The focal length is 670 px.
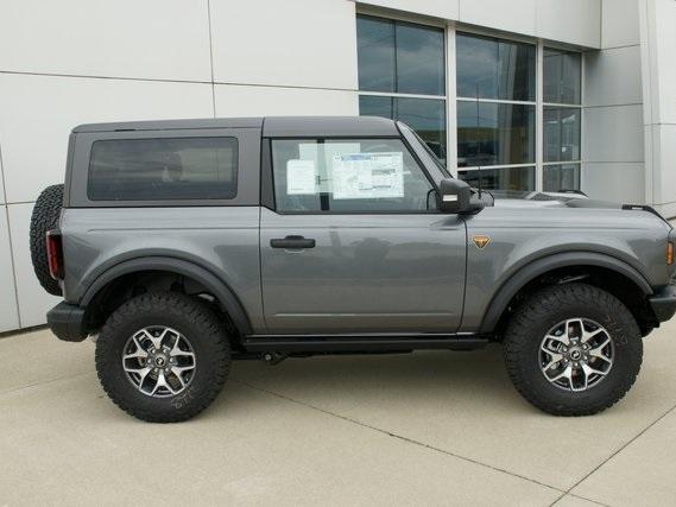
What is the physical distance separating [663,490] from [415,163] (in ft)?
7.23

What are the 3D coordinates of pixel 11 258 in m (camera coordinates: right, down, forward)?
(-3.07, 0.04, 6.34)

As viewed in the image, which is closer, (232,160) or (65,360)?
(232,160)

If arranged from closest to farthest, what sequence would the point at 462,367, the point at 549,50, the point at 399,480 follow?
the point at 399,480 → the point at 462,367 → the point at 549,50

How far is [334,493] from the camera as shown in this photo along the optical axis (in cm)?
324

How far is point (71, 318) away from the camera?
4069 millimetres

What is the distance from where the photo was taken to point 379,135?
4.14 meters

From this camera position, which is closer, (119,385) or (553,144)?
(119,385)

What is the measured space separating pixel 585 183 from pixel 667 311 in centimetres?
1220

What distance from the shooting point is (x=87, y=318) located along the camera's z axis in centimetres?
414

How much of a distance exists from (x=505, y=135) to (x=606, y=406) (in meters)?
9.87

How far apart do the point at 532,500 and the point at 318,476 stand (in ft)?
3.43

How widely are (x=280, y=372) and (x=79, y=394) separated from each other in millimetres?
1443

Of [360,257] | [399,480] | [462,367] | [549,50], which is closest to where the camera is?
[399,480]

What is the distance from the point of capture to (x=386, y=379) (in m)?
4.89

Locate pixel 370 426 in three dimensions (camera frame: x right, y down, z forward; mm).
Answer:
(193, 1041, 4030)

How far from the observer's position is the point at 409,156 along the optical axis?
413 cm

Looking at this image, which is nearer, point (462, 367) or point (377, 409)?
point (377, 409)

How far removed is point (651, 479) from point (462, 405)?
4.24 ft

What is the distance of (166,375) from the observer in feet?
13.5

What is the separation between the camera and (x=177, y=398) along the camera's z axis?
13.4ft

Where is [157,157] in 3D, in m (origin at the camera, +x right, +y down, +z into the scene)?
(-1.11, -0.59, 4.14)

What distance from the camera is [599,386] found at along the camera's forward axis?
4029 millimetres
